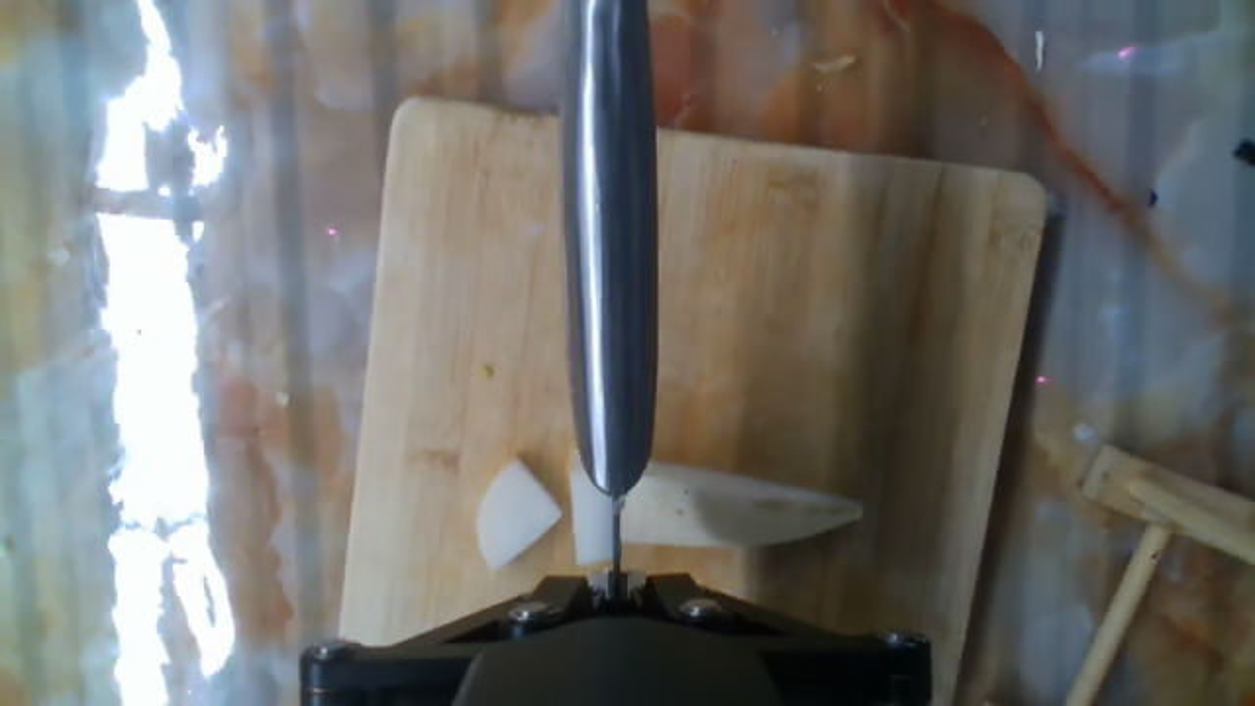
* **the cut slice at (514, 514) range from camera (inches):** 13
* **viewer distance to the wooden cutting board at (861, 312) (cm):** 32
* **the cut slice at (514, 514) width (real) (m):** 0.03
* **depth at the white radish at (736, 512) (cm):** 31
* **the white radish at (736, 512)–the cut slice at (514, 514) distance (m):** 0.08
